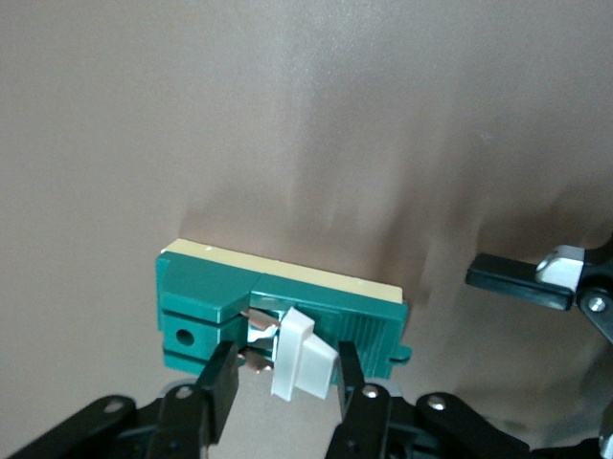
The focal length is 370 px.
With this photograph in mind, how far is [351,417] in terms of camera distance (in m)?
0.101

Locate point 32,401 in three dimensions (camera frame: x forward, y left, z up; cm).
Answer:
(27.2, 20.5, -12.6)

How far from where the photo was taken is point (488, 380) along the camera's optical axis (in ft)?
0.605

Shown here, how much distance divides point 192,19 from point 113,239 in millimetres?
122

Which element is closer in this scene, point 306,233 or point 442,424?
point 442,424

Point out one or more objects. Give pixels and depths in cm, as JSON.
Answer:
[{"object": "white lever", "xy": [305, 359], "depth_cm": 15.4}, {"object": "load switch", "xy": [206, 297], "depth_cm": 15.3}]

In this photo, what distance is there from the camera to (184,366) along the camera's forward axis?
162 millimetres

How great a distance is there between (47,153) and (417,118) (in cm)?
18.8

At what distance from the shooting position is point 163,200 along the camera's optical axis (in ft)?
0.621

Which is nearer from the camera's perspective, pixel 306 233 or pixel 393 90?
pixel 393 90

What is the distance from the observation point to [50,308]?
234 mm

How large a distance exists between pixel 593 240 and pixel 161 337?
226mm

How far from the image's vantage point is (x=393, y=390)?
0.448 ft

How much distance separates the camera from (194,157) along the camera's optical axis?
0.582ft

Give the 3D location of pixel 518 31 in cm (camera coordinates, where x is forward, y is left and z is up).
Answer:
(13.3, -7.6, 7.3)

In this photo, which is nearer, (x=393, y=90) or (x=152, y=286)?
(x=393, y=90)

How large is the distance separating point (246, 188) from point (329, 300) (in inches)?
2.59

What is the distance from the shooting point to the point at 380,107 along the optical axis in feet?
0.498
